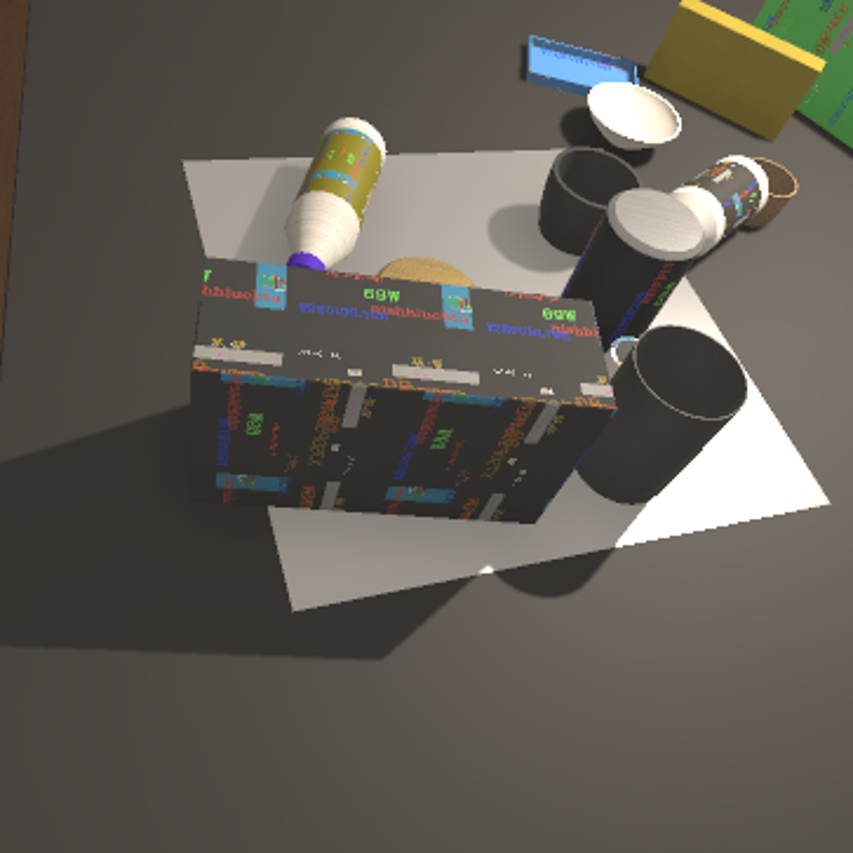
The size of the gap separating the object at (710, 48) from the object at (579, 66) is 1.4 centimetres.
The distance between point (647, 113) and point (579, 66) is 10.8 centimetres.
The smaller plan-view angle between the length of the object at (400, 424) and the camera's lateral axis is 4 deg.
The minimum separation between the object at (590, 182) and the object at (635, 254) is 3.2 centimetres.
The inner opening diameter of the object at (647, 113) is 9.2 centimetres.
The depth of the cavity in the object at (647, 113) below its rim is 2.3 centimetres.
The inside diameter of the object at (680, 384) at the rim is 7.4 centimetres.
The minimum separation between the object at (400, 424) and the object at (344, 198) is 9.3 centimetres.
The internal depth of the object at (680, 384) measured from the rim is 10.5 centimetres.
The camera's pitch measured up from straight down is 38 deg.
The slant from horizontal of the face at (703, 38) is 90 deg.
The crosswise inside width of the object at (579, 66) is 6.8 centimetres.
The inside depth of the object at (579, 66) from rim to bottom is 0.9 centimetres.
